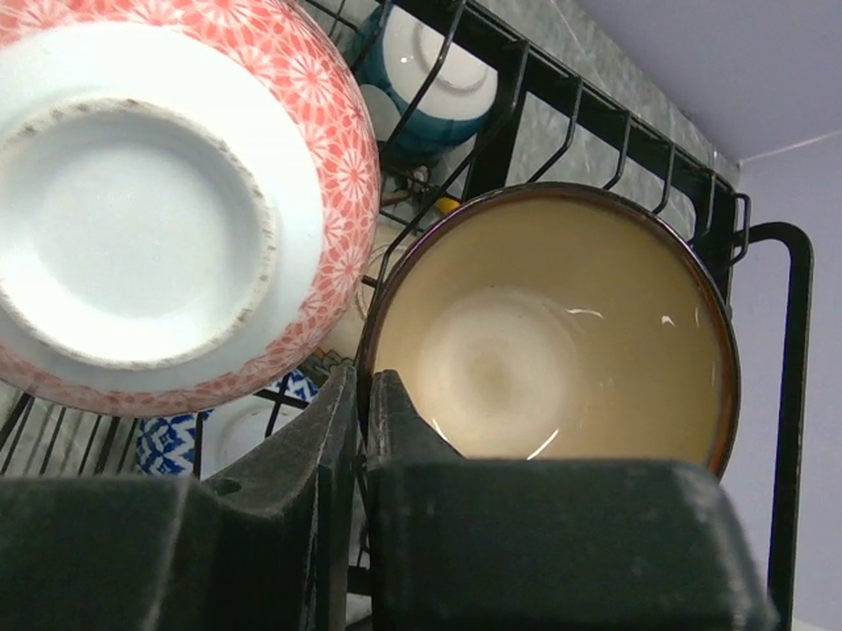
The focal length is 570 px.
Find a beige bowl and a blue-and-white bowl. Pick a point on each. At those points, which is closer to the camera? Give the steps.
Beige bowl: at (551, 327), depth ≈ 17.4 cm
Blue-and-white bowl: at (450, 115), depth ≈ 38.1 cm
Compare the depths: 17.4 < 38.1
Closer to the camera: beige bowl
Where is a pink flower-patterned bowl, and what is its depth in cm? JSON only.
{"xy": [121, 161], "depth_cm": 9.5}
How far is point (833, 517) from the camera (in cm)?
43.8
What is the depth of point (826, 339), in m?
0.51
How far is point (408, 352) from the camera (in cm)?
15.9
